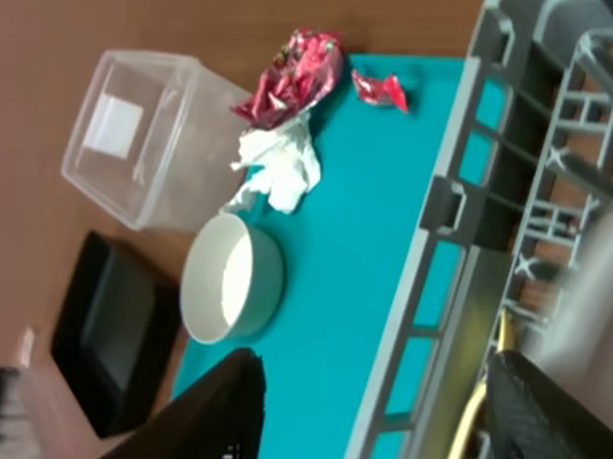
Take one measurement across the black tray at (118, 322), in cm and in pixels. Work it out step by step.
Physical size ~ 19.8 cm
Opposite edges: (87, 417), (140, 258)
Size in the image = sqrt((140 - 87)**2 + (417 - 258)**2) = 168 px
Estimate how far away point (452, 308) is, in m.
0.289
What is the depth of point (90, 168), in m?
0.747
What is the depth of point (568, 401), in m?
0.071
